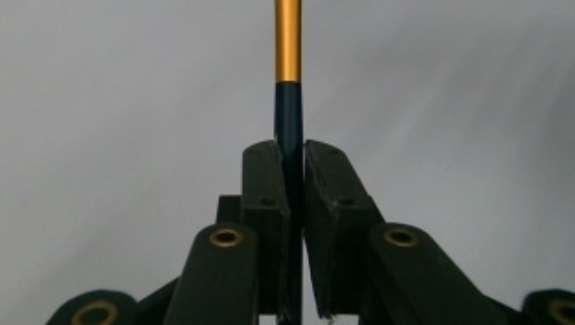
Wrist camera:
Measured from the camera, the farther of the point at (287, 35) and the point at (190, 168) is the point at (190, 168).
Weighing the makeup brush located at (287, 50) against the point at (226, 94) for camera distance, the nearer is the makeup brush located at (287, 50).
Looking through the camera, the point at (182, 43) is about 278 millimetres away.
